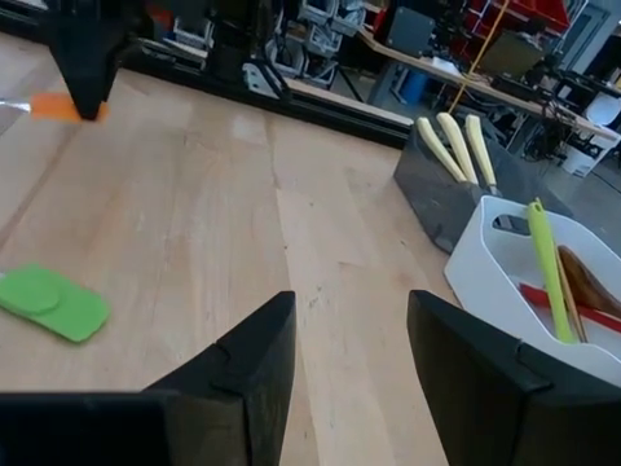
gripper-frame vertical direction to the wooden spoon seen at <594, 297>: down
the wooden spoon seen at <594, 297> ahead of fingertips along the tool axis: 8.5 inches
